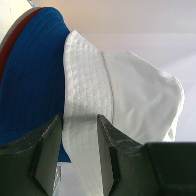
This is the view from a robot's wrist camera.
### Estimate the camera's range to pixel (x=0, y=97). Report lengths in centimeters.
13.8 cm, roughly.

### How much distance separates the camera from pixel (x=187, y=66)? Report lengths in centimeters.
87.6 cm from the camera.

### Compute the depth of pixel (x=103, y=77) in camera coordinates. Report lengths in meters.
It's roughly 0.165 m from the lens.

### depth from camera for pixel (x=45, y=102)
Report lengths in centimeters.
That's 15.3 cm.

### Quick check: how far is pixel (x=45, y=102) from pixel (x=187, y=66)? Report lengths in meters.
roughly 0.907 m

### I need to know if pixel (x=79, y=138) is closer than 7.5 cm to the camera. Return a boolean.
false

